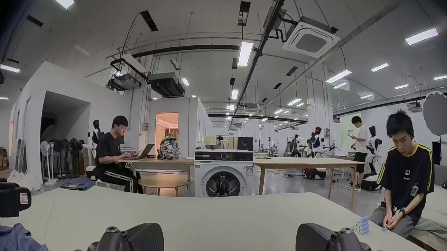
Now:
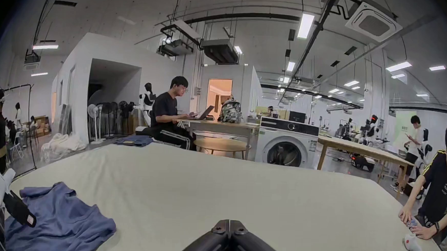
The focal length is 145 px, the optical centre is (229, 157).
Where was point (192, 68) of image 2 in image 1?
[140, 103]
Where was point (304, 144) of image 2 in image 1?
[240, 171]
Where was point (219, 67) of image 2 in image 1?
[166, 100]
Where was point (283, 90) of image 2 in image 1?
[230, 118]
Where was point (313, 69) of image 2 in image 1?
[257, 94]
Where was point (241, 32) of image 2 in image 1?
[187, 64]
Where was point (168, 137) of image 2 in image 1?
[112, 178]
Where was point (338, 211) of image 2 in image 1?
[258, 237]
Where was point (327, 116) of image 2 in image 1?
[275, 136]
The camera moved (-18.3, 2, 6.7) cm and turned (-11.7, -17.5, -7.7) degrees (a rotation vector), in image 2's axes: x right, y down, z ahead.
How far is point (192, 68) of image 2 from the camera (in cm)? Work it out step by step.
Match in image 1: (140, 103)
Lens distortion: too large to triangulate
Estimated depth ≈ 532.3 cm
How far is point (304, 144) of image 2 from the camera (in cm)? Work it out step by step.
Match in image 1: (240, 171)
Lens distortion: too large to triangulate
Estimated depth ≈ 126.4 cm
